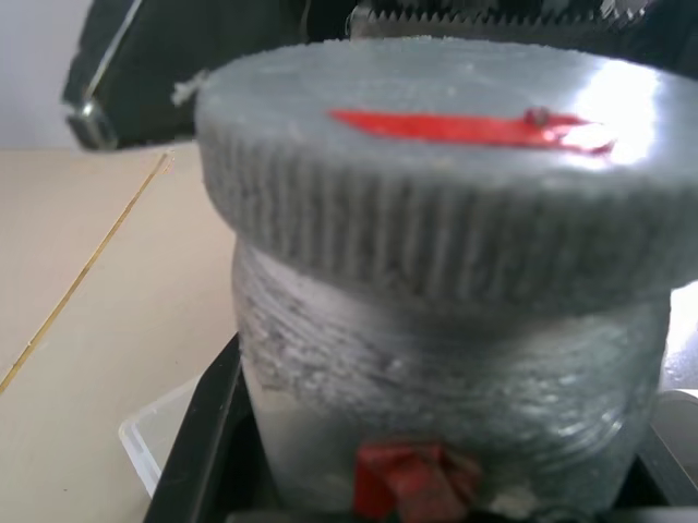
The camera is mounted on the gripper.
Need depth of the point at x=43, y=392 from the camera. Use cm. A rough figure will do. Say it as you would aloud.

twenty-six centimetres

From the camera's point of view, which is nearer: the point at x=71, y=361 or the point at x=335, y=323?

the point at x=335, y=323

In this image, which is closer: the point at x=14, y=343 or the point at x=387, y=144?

the point at x=387, y=144

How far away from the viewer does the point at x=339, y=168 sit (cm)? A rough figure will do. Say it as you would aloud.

five centimetres

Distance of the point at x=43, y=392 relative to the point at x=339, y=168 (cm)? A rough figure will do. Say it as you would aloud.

thirty centimetres

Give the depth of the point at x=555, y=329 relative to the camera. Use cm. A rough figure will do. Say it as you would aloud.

five centimetres

